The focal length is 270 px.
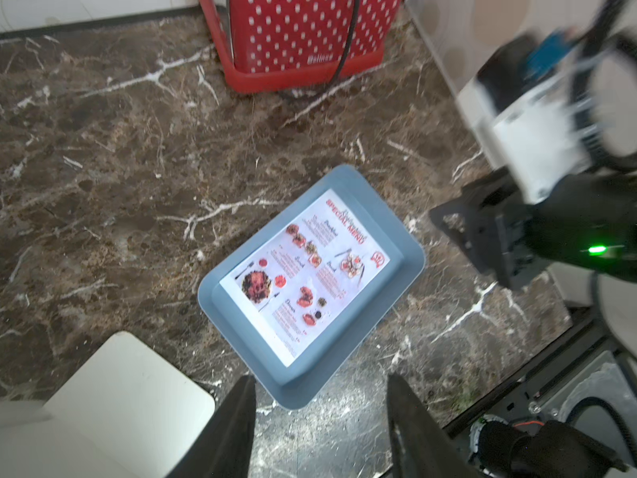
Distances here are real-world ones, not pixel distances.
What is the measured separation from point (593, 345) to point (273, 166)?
0.602 m

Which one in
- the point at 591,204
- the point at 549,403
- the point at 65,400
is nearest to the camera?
the point at 591,204

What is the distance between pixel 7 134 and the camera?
34.3 centimetres

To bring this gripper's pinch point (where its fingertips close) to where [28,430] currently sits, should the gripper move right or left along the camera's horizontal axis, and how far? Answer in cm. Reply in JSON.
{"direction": "left", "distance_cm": 23.7}

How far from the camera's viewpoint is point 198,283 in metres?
0.351

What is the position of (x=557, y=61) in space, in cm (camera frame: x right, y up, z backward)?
(13.5, 9.3, -15.0)

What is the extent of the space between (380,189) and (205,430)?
0.411 metres

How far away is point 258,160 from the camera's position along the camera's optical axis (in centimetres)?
40.6

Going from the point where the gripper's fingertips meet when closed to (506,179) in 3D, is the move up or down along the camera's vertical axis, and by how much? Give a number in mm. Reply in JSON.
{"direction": "up", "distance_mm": 91}

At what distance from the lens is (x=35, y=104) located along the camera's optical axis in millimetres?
358

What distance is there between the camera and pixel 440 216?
0.838ft

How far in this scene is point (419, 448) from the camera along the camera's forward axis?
0.214ft

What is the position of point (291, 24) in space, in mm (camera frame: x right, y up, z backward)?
(-34, 254, -338)

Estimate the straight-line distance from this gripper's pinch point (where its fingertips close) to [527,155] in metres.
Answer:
0.187

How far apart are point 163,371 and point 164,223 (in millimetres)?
172

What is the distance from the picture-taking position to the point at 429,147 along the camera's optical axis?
1.567 ft

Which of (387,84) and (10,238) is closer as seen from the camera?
(10,238)

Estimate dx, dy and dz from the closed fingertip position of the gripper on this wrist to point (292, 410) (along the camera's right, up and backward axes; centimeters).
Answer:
(-3.1, -13.9, -22.2)

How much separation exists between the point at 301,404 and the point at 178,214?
279mm

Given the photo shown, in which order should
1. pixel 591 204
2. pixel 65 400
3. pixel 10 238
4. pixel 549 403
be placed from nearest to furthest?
pixel 591 204, pixel 65 400, pixel 10 238, pixel 549 403

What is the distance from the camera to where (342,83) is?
46.9 cm

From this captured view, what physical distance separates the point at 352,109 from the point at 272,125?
0.142 meters

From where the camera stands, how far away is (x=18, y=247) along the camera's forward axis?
0.320 m

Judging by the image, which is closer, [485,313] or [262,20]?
[262,20]

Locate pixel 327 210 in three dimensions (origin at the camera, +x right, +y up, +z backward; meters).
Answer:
(0.014, 0.040, -0.408)

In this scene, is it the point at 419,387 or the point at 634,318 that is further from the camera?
the point at 634,318

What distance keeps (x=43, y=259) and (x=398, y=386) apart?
16.86 inches
